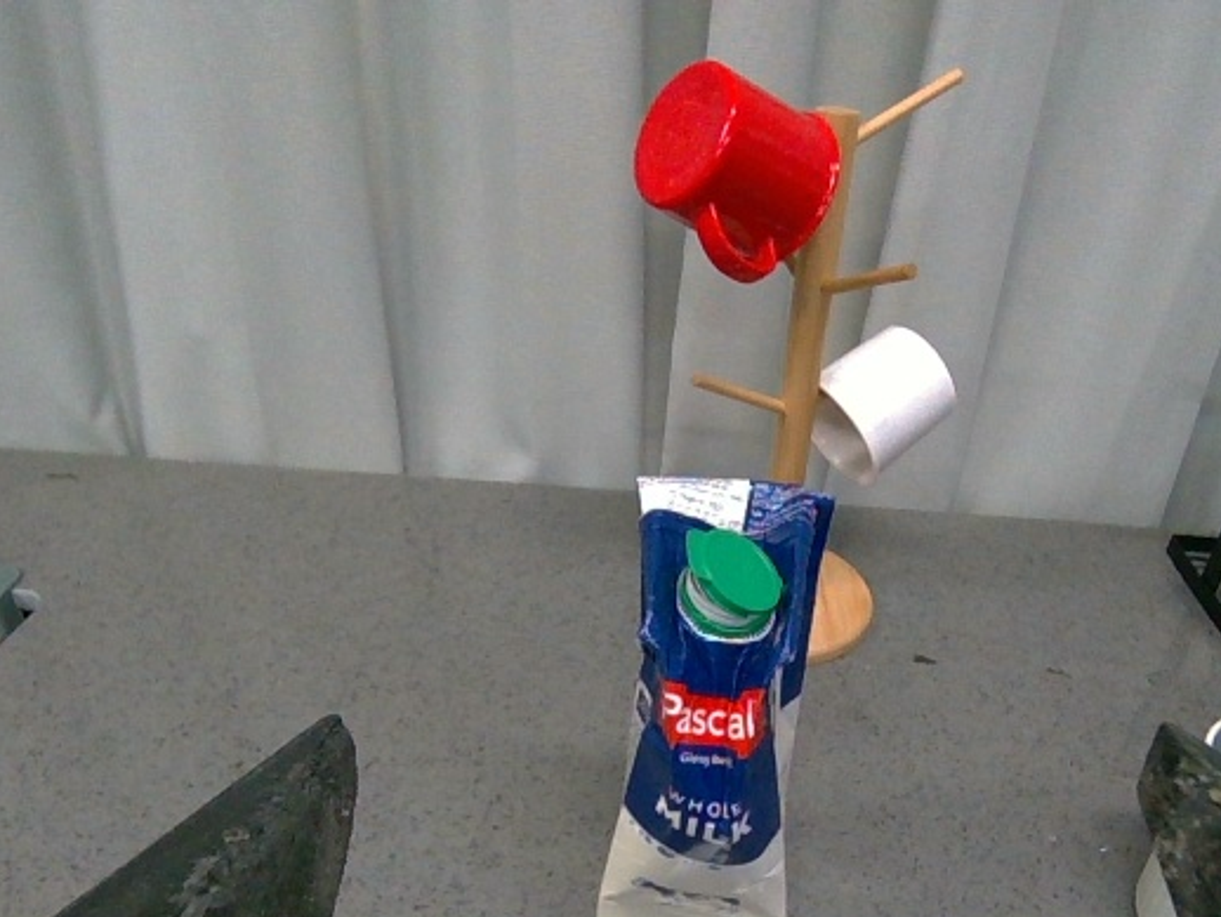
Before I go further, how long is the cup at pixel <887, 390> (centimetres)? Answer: It's 9.0 cm long.
